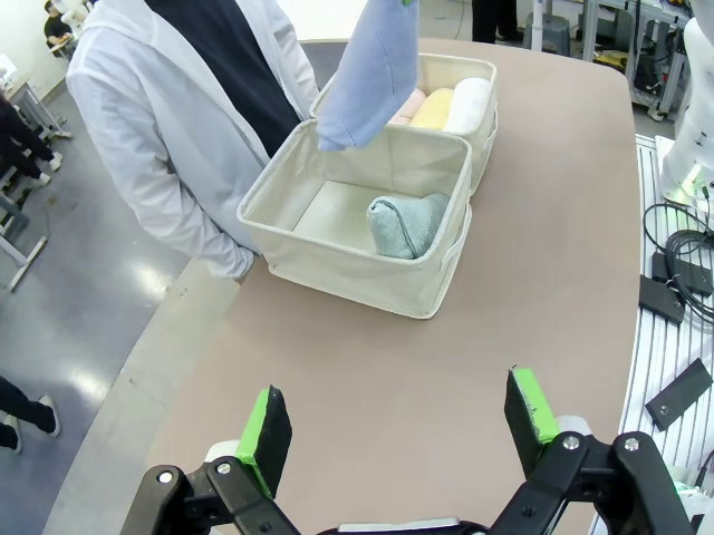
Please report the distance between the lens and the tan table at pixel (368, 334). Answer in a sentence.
The tan table at pixel (368, 334) appears at a camera distance of 55.2 centimetres.
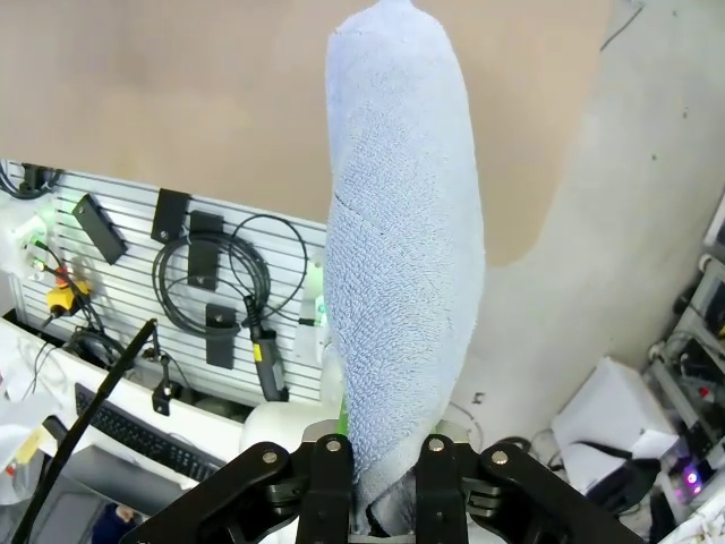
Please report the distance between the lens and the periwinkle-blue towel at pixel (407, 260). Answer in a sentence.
The periwinkle-blue towel at pixel (407, 260) appears at a camera distance of 12.4 centimetres.
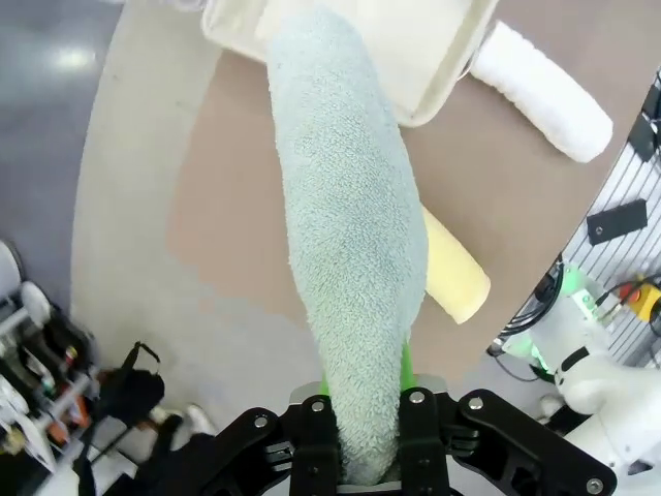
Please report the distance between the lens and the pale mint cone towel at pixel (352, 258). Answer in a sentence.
The pale mint cone towel at pixel (352, 258) appears at a camera distance of 12.7 centimetres.
